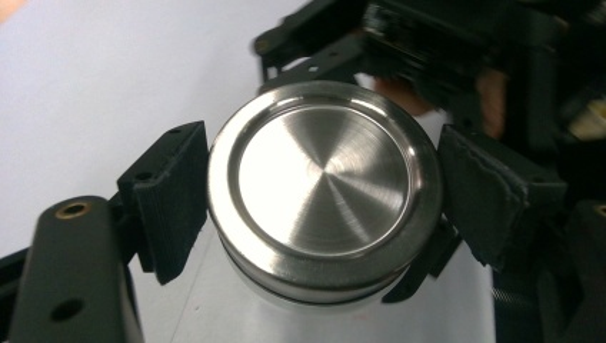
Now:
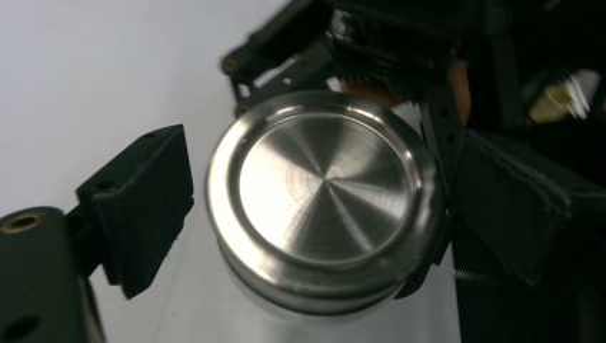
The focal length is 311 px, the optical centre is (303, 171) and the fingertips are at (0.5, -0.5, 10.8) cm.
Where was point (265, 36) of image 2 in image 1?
[298, 20]
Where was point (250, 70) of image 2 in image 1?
[282, 54]
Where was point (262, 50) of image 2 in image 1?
[294, 34]
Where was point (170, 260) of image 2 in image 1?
[196, 251]
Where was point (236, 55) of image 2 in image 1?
[269, 36]
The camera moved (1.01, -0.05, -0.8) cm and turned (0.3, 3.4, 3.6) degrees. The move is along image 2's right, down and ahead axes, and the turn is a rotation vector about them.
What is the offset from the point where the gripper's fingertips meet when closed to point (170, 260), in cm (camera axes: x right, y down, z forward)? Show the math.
Same point in image 1: (196, 251)
Lens distortion: small
Corrected for the turn = (196, 251) rotated by (-0.3, -3.4, -3.6) degrees = (180, 262)
Disparity in x = 180 - 170 = 10 px
Pixels from centre = 180 - 303 = -123 px
Depth = (focal length · move right - pixels from centre · move ahead) / disparity = (311 · 1.01 - (-123) · (-0.8)) / 10 = (314.11 - 98.4) / 10 = 215.71 / 10 = 21.6 cm
Right of the camera = (x - centre x) · depth / focal length = (170 - 303) · 21.6 / 311 = -9.2 cm
Down from the camera = (y - centre y) · depth / focal length = (260 - 171) · 21.6 / 311 = 6.2 cm
Offset = (right, down, depth) - fingertips = (-9.2, 6.2, 21.6) - (0.5, -0.5, 10.8) = (-9.7, 6.7, 10.8) cm
Between the fingers? no
